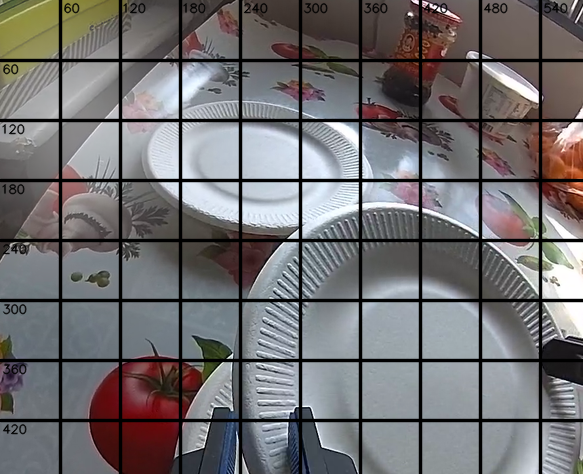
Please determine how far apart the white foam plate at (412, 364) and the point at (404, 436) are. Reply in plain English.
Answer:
Roughly 1.2 inches in a straight line.
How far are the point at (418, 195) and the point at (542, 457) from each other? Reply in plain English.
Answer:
Estimated: 9.7 inches.
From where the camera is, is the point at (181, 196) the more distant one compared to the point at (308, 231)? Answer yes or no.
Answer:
yes
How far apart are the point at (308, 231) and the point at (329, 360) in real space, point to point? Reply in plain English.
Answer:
About 2.1 inches, straight-line.
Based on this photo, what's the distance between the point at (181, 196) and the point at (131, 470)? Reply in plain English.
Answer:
Around 6.6 inches.
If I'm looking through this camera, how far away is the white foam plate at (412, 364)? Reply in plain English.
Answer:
Approximately 6.1 inches.
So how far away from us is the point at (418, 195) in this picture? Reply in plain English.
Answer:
I'd say 13.6 inches.
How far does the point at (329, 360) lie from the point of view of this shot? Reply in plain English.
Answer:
5.7 inches from the camera.
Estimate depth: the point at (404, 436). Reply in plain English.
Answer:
Its depth is about 5.4 inches.
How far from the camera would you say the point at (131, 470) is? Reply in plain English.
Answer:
Approximately 6.1 inches.
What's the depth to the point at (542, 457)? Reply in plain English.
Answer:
Approximately 5.5 inches.
